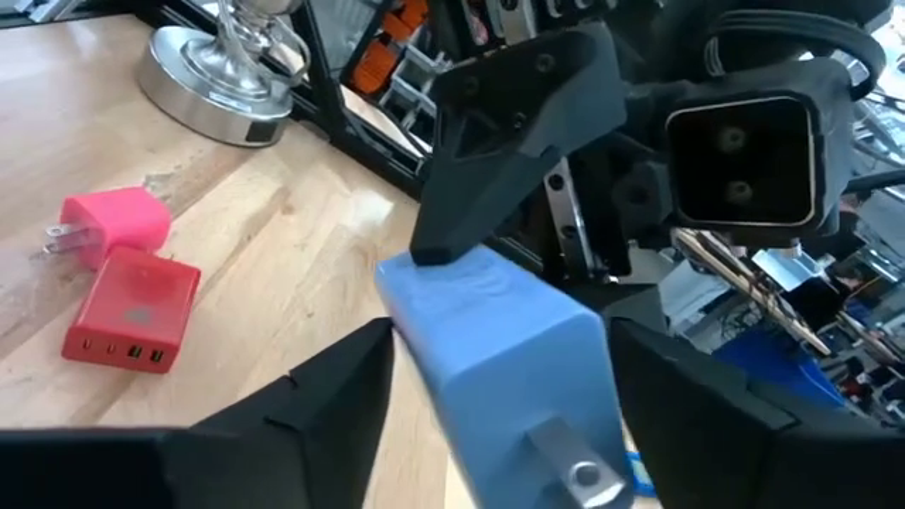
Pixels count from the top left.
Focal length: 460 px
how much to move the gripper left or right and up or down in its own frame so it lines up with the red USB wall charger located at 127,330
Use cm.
15.7cm left, then 4.7cm down

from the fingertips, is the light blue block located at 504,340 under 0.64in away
no

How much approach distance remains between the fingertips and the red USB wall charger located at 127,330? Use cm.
8.2cm

